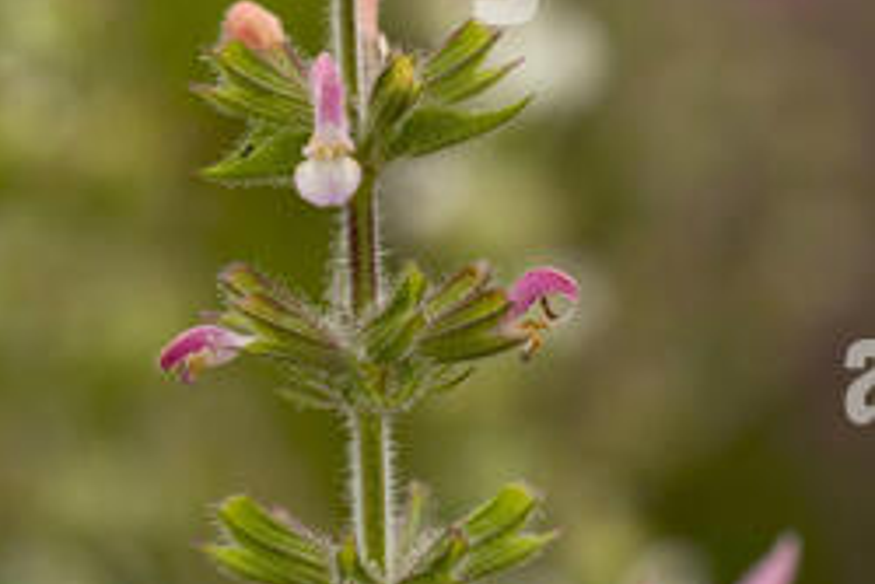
**Question:** From the upright stalk at column 369, row 278, how far is the tubular pink flower at column 327, row 145? Report lengths in cm.
**Answer:** 1.3 cm

**Question:** Give me the range from the camera to the tubular pink flower at column 327, row 145. Report lengths in cm.
**Answer:** 31.2 cm

**Question:** Work out how far the clary sage plant at column 369, row 78 is from the camera's viewpoint. Report lengths in cm.
**Answer:** 32.3 cm

**Question:** Would you say the upright stalk at column 369, row 278 lies more than 20 cm from where the camera is?
**Answer:** yes

